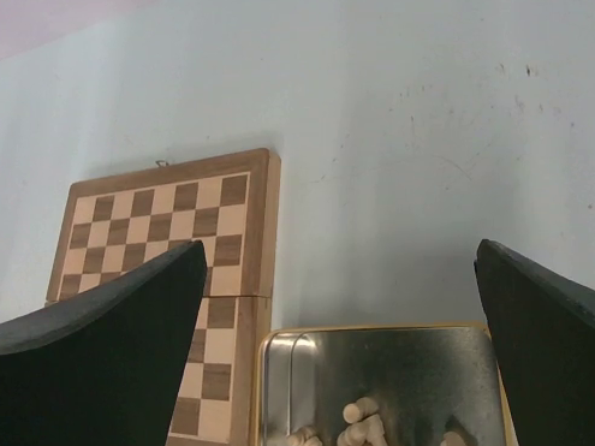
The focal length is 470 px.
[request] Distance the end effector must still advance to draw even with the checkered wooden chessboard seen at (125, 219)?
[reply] 0.226 meters.
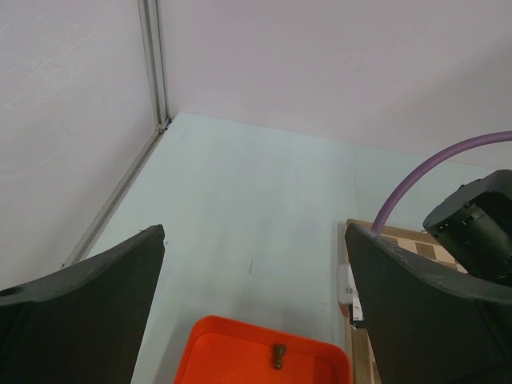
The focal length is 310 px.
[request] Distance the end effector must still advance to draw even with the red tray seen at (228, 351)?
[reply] 0.014 meters.
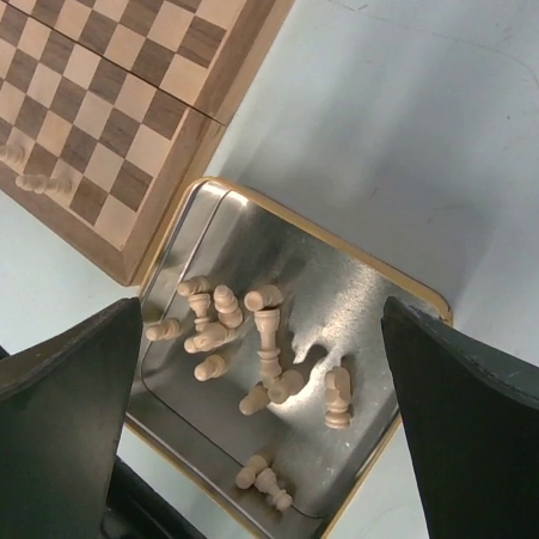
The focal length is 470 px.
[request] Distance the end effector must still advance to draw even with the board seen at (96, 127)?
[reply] 0.227 meters.
